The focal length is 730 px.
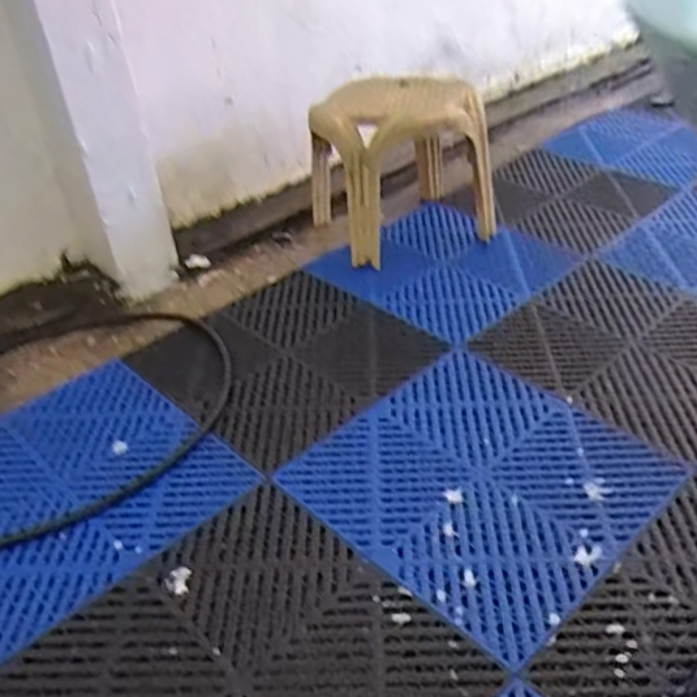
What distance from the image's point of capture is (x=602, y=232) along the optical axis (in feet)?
4.77

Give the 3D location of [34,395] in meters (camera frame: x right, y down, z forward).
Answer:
(-0.488, 0.073, 1.134)

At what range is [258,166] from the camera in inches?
66.90

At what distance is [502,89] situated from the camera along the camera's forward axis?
2.09m

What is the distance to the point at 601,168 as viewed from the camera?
1.70 m

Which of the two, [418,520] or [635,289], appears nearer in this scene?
[418,520]

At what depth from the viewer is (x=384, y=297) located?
128.4cm

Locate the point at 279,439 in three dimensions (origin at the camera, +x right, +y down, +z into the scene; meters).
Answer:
(-0.096, 0.127, 1.014)

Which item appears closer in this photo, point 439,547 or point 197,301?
point 439,547

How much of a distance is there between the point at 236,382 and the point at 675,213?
96.9 centimetres

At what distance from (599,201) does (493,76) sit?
66.8 centimetres

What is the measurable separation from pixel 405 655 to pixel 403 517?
0.18 m

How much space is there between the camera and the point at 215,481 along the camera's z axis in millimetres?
952

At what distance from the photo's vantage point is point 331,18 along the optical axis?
1694mm

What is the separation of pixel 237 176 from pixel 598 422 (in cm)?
97.8

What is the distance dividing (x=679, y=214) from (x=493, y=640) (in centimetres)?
105.3

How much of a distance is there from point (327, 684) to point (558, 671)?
231 mm

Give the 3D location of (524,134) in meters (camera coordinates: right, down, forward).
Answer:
(0.467, -0.568, 1.931)

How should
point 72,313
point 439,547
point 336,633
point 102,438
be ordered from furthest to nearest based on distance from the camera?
point 72,313, point 102,438, point 439,547, point 336,633

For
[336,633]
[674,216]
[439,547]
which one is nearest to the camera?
[336,633]

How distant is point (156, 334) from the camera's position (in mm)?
1241

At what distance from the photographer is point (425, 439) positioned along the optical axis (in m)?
1.01

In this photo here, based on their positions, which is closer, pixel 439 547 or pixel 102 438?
pixel 439 547
